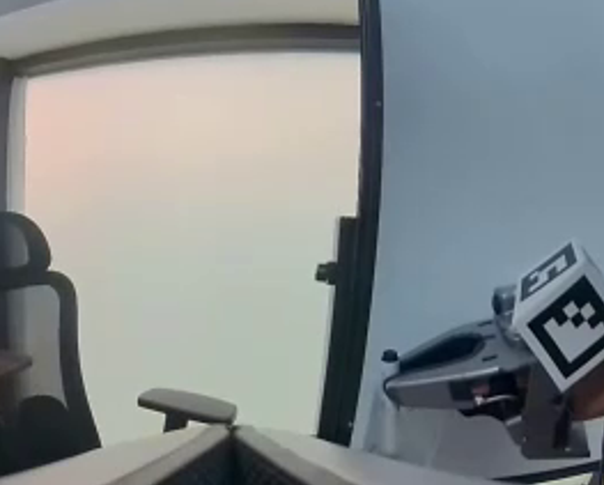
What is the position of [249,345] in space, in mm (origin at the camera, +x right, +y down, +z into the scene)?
(-162, 332, 1069)

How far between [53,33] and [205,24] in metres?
0.519

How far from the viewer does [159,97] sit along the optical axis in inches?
40.81

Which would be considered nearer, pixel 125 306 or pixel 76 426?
pixel 76 426

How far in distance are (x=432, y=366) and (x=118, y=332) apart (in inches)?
43.20

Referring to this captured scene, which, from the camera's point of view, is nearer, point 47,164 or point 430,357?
point 430,357

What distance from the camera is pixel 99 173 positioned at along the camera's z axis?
3.428 feet

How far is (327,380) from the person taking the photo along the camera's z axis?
351 mm

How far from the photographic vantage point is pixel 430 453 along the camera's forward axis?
34.2 centimetres

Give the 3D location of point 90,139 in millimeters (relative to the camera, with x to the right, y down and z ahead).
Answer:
(-721, -377, 1040)

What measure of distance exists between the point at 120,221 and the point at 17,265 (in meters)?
0.469

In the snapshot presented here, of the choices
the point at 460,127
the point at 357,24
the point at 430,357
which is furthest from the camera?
the point at 357,24

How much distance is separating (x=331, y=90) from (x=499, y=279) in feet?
2.777

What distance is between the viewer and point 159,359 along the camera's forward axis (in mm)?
1070

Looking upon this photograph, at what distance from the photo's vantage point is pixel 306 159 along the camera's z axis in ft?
3.445

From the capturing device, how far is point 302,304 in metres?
1.066

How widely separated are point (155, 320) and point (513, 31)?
114.0 centimetres

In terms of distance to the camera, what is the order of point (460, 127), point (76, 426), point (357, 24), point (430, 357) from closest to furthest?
point (430, 357)
point (460, 127)
point (76, 426)
point (357, 24)

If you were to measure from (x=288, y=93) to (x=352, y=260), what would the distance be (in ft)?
2.778

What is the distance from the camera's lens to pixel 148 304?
41.80 inches

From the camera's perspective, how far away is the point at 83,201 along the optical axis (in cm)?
104.9

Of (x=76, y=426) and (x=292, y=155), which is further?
(x=292, y=155)

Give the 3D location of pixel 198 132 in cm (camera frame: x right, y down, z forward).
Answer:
(-31.8, -35.7, 104.4)
